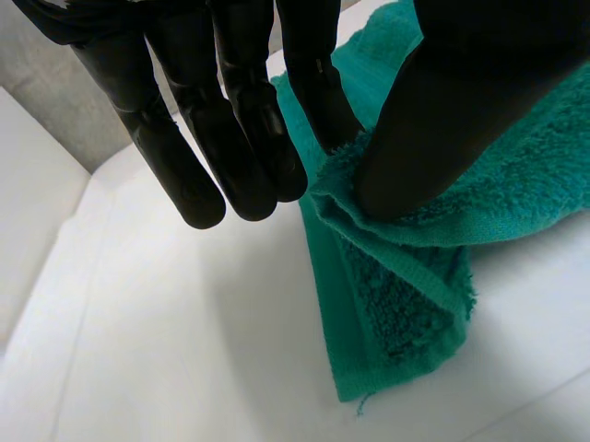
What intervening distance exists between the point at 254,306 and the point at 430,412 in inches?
3.50

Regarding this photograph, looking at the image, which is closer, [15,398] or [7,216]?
[15,398]

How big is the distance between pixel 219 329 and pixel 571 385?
5.26 inches

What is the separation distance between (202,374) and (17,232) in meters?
0.289

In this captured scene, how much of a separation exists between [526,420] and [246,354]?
0.332 ft

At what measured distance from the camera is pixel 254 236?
0.212 metres

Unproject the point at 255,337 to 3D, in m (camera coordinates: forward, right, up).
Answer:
(0.159, -0.018, -0.050)

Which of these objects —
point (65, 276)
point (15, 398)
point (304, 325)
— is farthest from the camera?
point (65, 276)

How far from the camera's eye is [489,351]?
112mm

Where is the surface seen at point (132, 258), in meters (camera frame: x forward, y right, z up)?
(0.265, -0.120, -0.025)

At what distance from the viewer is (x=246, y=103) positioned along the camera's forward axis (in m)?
0.133

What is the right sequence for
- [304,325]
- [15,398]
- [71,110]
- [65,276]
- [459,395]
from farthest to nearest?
1. [71,110]
2. [65,276]
3. [15,398]
4. [304,325]
5. [459,395]

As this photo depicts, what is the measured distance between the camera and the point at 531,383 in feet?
0.333

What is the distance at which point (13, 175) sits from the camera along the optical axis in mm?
379

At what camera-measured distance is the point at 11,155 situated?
39.5 centimetres

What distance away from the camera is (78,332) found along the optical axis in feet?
0.742

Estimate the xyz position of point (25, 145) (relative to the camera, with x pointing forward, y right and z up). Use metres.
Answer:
(0.429, -0.324, 0.095)

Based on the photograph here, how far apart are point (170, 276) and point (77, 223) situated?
0.224 m

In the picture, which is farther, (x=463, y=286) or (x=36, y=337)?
(x=36, y=337)

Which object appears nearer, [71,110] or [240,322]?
[240,322]

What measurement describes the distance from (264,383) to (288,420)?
18mm

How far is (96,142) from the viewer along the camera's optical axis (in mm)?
531

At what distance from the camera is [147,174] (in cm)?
39.1
